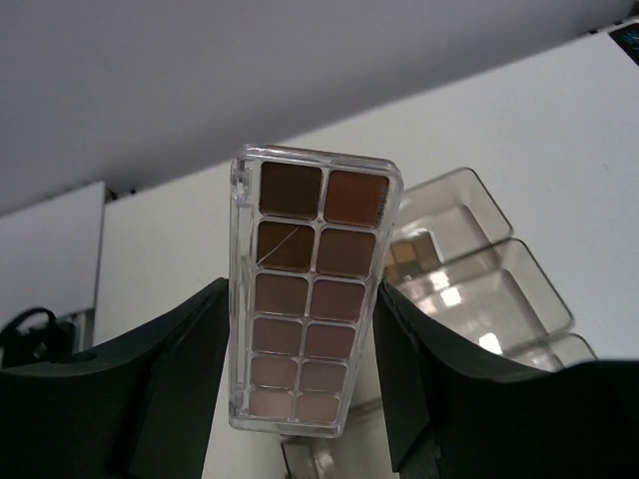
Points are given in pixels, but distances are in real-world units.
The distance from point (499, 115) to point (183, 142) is sixteen inches.
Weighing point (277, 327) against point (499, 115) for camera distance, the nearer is point (277, 327).
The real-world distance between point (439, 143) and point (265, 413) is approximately fifteen inches.
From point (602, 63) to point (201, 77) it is eighteen inches.
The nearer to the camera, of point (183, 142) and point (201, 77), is point (201, 77).
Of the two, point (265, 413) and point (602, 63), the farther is point (602, 63).
